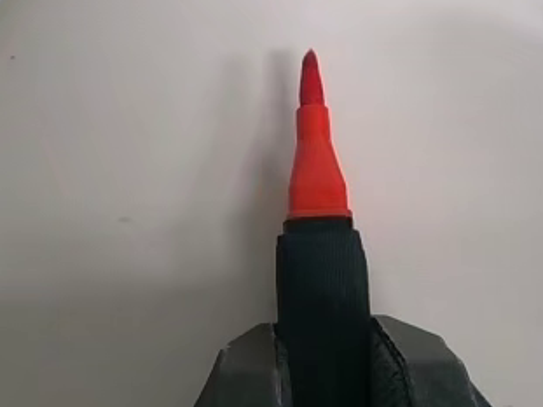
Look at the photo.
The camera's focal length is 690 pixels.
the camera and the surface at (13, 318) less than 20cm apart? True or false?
true
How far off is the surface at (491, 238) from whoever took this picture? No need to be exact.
11cm
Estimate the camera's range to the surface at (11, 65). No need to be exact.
11cm
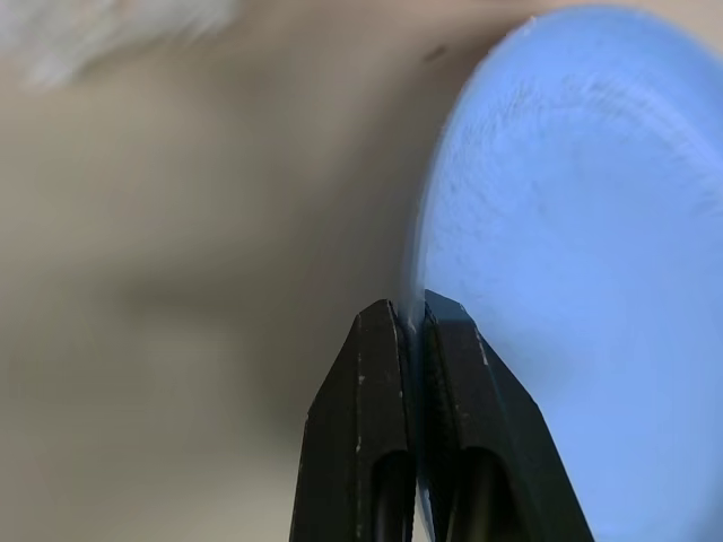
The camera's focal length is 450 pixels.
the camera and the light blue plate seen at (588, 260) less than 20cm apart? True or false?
true
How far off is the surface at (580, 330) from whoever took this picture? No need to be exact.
13cm
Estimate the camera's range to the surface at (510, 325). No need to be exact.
12cm
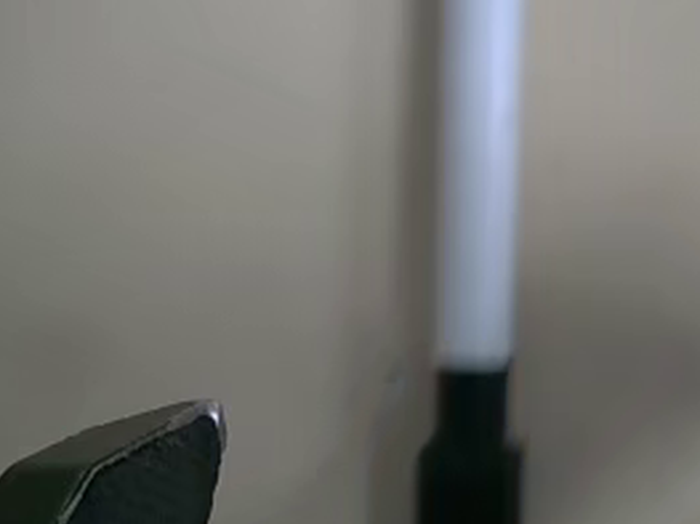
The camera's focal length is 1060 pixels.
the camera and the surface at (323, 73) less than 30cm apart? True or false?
true
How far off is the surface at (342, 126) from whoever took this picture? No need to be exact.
13cm
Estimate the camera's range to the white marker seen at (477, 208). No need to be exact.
12cm
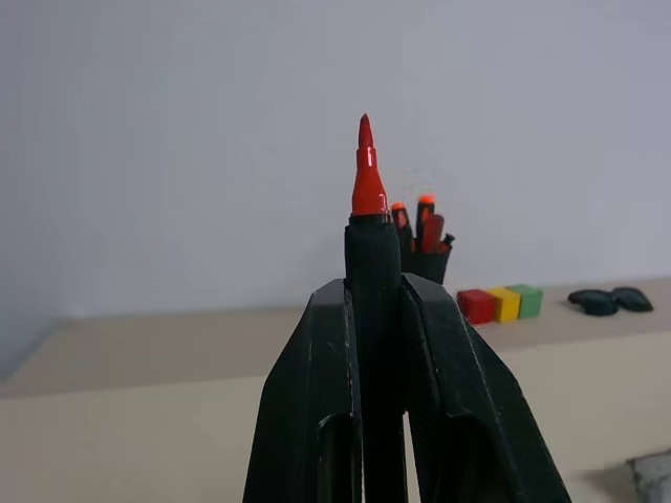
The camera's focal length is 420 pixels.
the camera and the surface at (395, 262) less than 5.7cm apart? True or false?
false
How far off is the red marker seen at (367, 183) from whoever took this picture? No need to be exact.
10cm
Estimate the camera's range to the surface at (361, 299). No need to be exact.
9cm
